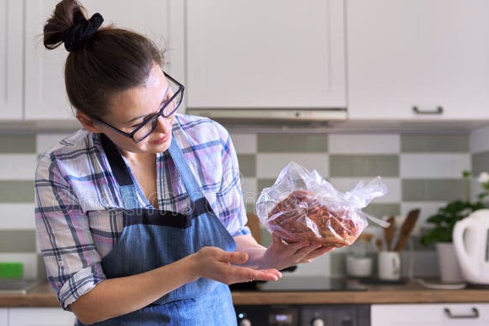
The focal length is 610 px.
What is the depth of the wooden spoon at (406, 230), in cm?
259.4
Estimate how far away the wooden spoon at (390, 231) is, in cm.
265.9
